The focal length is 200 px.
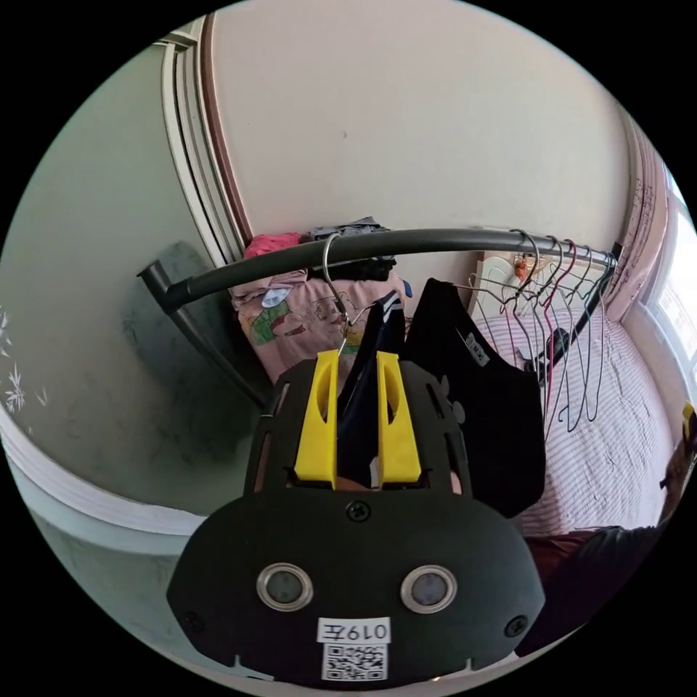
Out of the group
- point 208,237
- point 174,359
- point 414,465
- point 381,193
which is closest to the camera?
point 414,465

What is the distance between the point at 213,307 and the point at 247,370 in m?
0.329

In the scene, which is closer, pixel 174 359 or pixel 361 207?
pixel 174 359

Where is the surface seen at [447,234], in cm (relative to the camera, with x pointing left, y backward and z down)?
(-9.5, -17.1, -12.0)

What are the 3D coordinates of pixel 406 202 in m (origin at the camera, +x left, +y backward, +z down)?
(-0.228, -0.708, -0.643)

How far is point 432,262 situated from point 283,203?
2.435ft

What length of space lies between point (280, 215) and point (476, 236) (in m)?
0.839

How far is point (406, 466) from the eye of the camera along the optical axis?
6.3 centimetres

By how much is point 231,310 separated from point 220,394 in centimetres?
33.0

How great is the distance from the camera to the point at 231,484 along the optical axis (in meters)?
0.573

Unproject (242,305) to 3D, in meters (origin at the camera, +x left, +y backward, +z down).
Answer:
(0.405, -0.677, -0.180)

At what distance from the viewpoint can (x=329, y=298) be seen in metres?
0.697

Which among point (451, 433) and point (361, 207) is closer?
point (451, 433)

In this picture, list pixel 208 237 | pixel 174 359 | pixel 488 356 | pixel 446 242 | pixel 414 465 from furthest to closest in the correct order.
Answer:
pixel 208 237 > pixel 174 359 > pixel 488 356 > pixel 446 242 > pixel 414 465

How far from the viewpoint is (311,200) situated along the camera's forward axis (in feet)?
2.267

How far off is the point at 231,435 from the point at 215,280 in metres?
0.669

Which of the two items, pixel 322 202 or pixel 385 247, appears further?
pixel 322 202

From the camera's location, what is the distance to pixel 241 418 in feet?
2.381

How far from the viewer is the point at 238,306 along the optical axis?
0.673m

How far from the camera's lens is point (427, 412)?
8.1 cm

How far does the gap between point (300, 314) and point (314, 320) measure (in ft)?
0.180

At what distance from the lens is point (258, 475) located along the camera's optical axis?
6.0 cm

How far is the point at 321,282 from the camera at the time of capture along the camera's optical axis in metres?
0.677
